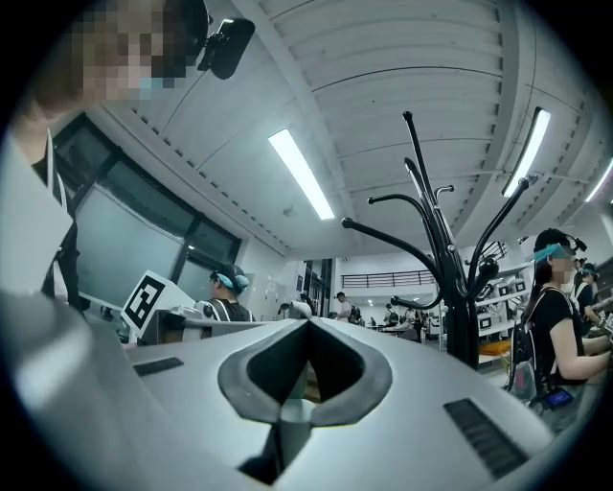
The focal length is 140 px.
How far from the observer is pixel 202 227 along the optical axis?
2.25m

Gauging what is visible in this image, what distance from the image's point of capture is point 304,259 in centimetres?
349.1

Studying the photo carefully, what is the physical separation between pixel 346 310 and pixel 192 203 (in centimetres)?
403.5

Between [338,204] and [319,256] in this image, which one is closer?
[338,204]

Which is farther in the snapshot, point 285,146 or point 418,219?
point 418,219

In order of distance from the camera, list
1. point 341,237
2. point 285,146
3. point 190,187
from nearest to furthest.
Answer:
point 285,146, point 190,187, point 341,237

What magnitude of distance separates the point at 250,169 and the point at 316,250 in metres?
2.25

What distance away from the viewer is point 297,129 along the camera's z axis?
4.053 feet

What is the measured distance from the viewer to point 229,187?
202.4 centimetres

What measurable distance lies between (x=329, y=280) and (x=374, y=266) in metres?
1.32

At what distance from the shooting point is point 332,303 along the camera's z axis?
12.077 feet

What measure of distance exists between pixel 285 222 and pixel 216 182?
1378 mm

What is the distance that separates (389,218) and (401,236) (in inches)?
27.41

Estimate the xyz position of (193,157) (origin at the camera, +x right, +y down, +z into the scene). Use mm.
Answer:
(-1585, -1228, 1509)

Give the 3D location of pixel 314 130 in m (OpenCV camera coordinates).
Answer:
(0.059, -1.044, 1.105)

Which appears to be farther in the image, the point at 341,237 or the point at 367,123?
the point at 341,237

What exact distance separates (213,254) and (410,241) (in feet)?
12.54

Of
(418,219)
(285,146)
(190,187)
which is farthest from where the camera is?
(418,219)

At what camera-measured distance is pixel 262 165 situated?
1.66 metres

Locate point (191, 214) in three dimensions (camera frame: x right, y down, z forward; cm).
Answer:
(-203.4, -55.4, 208.0)

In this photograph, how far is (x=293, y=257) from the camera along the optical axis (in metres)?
3.63

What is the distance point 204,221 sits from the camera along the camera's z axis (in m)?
2.26

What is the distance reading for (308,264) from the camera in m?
4.20
